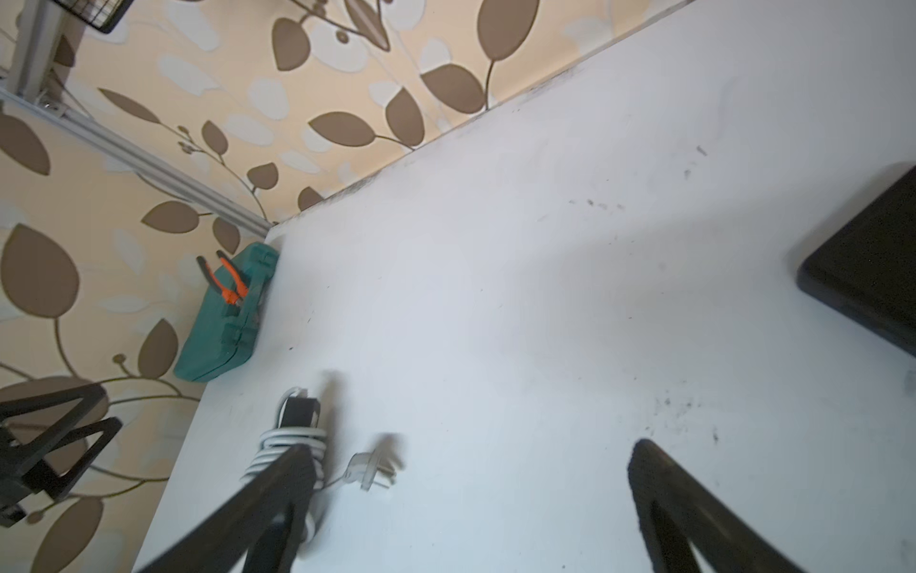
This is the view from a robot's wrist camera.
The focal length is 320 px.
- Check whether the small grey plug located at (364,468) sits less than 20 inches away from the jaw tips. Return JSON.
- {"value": true}
